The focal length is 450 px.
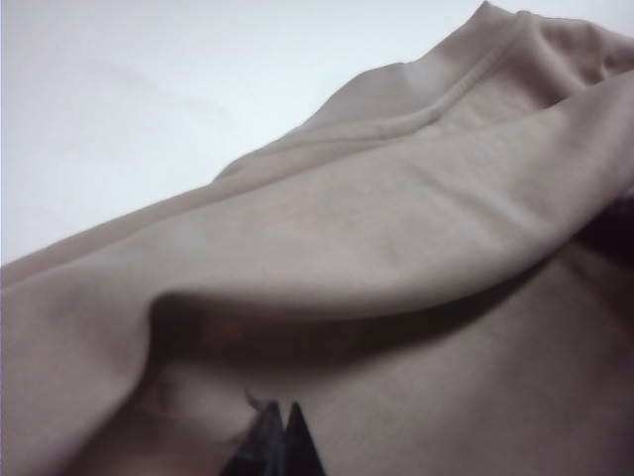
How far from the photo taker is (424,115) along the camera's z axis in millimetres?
218

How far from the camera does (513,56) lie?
0.24 m

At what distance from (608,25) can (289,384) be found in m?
0.30

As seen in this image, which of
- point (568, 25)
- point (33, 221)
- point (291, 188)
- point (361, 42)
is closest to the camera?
point (33, 221)

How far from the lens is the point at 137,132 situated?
16.8cm

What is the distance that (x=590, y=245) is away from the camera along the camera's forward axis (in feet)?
0.77

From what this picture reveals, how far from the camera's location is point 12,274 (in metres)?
0.14

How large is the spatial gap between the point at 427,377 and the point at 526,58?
177 mm

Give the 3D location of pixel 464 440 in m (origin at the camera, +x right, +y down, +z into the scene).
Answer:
(0.056, 0.081, 0.182)

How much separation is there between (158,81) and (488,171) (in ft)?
0.50

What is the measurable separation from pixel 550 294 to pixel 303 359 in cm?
12.5

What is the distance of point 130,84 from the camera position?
171 mm

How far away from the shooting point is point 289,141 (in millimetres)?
187

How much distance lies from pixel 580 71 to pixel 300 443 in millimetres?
270

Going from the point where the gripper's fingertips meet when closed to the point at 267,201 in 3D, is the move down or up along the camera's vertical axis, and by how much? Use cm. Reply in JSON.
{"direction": "up", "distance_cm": 5.3}

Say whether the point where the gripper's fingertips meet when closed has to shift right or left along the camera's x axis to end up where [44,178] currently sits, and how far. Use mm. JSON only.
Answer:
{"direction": "left", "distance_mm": 86}

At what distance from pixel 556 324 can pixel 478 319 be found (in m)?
0.04

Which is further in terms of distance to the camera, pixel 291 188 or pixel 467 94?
pixel 467 94

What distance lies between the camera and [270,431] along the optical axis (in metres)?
0.09

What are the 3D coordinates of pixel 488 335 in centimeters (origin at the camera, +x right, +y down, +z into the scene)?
(7.2, 4.3, 20.0)

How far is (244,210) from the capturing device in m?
0.17

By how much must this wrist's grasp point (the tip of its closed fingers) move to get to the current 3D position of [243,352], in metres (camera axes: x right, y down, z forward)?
(-0.021, 0.004, 0.072)

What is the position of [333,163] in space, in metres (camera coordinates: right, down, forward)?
(0.003, -0.033, 0.193)

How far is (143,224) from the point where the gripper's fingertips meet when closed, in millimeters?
94

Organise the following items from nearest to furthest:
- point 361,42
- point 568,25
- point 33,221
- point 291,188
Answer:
point 33,221
point 291,188
point 361,42
point 568,25

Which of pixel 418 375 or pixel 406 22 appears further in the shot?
pixel 406 22

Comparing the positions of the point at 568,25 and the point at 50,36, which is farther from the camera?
the point at 568,25
